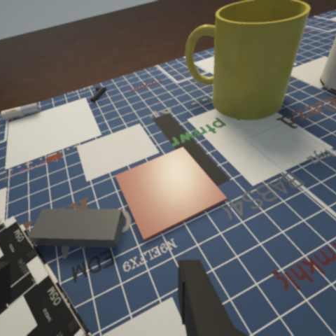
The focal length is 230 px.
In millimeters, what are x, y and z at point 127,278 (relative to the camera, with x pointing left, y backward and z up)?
(29, -161, -78)

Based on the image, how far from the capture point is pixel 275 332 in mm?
133

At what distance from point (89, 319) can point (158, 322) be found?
0.045m

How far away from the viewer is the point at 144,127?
0.927 feet

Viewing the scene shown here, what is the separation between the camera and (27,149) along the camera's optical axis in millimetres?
278

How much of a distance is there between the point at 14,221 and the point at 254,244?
0.192m

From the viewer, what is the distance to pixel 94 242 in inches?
6.84

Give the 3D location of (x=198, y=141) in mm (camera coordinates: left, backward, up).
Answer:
(-34, -254, 30)

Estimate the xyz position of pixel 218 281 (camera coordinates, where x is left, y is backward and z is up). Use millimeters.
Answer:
(-34, -154, -76)

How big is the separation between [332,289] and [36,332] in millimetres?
181

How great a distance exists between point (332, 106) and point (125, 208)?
10.36 inches

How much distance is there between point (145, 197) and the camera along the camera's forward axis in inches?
8.04

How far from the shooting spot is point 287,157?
0.224m

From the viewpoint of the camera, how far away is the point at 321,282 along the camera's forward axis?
0.148m

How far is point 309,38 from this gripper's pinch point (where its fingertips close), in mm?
510

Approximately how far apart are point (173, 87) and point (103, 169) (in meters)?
0.181

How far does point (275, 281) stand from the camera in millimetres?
151

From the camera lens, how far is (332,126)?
24.8 centimetres

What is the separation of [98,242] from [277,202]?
147 mm
